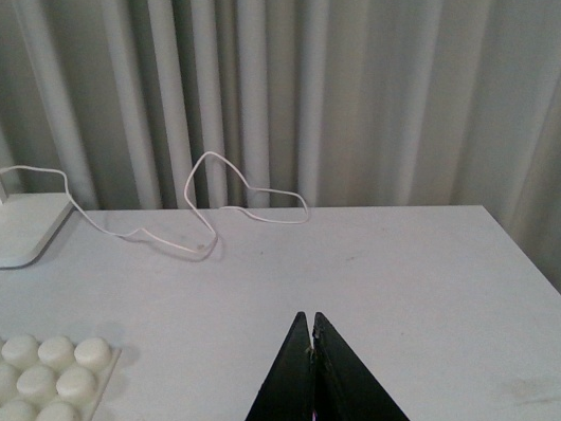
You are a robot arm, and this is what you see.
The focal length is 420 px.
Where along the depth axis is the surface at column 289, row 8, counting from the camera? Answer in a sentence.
It's roughly 513 mm from the lens.
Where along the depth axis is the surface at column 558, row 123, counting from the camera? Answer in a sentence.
It's roughly 564 mm from the lens.
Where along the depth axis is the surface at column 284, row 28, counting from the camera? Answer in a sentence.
It's roughly 521 mm from the lens.
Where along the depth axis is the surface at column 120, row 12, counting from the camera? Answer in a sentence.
It's roughly 485 mm from the lens.
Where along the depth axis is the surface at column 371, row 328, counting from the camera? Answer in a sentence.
It's roughly 394 mm from the lens.
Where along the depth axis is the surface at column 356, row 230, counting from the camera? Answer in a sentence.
It's roughly 546 mm from the lens.
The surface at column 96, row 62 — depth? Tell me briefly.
542 mm, roughly.
